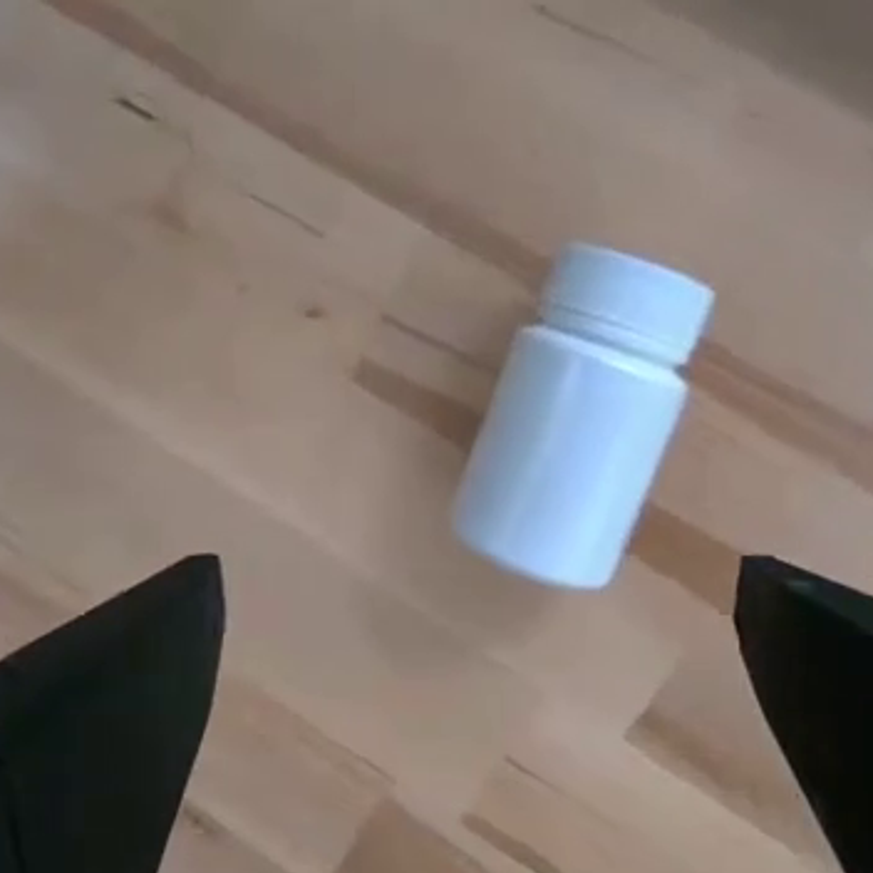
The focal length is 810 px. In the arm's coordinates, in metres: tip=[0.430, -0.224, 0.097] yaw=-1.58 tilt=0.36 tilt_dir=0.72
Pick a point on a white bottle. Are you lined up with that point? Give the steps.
White bottle: at (591, 393)
Where the gripper would land: (539, 510)
Gap right in the image ~ 0.011 m
Gap up in the image ~ 0.025 m
Image right, in the arm's axes = (cos(yaw), sin(yaw)) = (cos(-1.58), sin(-1.58)) = (-0.009, -1.000)
Image up, in the arm's axes = (-sin(yaw), cos(yaw)) = (1.000, -0.009)
Move = gap right * image right + gap up * image up = 0.011 * (-0.009, -1.000) + 0.025 * (1.000, -0.009) = (0.025, -0.011) m
Target = tip + move = (0.430, -0.224) + (0.025, -0.011) = (0.455, -0.235) m
Distance to move = sqrt(0.025**2 + (-0.011)**2) = 0.027 m
Lined up (within 0.02 m)? 0.027 >= 0.02, so no
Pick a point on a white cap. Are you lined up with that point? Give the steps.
White cap: at (626, 301)
Where the gripper would land: (539, 510)
Gap right in the image ~ 0.017 m
Gap up in the image ~ 0.043 m
Image right, in the arm's axes = (cos(yaw), sin(yaw)) = (cos(-1.58), sin(-1.58)) = (-0.009, -1.000)
Image up, in the arm's axes = (-sin(yaw), cos(yaw)) = (1.000, -0.009)
Move = gap right * image right + gap up * image up = 0.017 * (-0.009, -1.000) + 0.043 * (1.000, -0.009) = (0.043, -0.017) m
Target = tip + move = (0.430, -0.224) + (0.043, -0.017) = (0.473, -0.241) m
Distance to move = sqrt(0.043**2 + (-0.017)**2) = 0.046 m
Lined up (within 0.02 m)? 0.046 >= 0.02, so no
